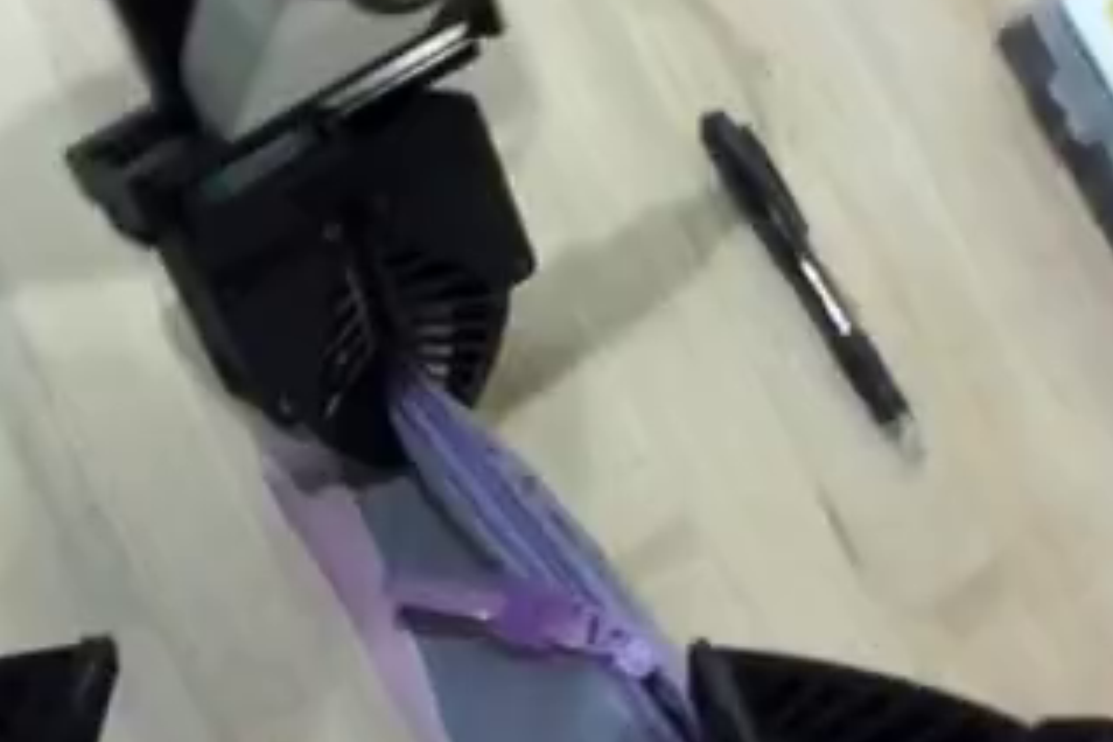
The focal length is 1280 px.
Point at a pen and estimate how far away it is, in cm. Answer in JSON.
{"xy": [761, 190], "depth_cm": 45.4}
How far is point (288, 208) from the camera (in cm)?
31.0
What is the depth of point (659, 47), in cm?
47.1
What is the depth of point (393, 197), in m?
0.326
